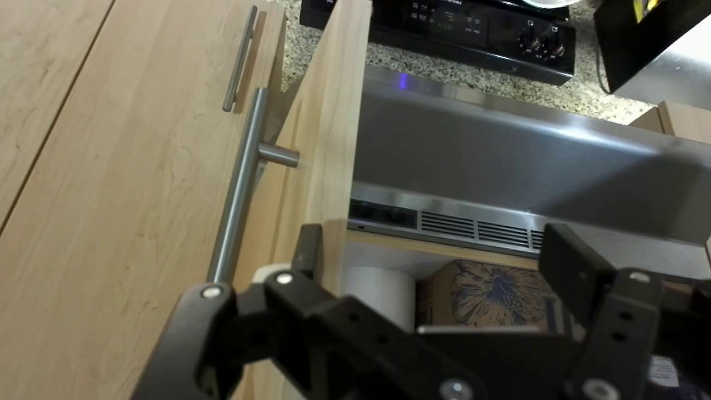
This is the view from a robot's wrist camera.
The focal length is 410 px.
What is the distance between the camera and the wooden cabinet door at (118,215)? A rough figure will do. 50 centimetres
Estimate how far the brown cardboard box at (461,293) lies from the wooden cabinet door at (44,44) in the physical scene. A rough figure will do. 67 centimetres
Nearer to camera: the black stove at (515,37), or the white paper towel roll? the white paper towel roll
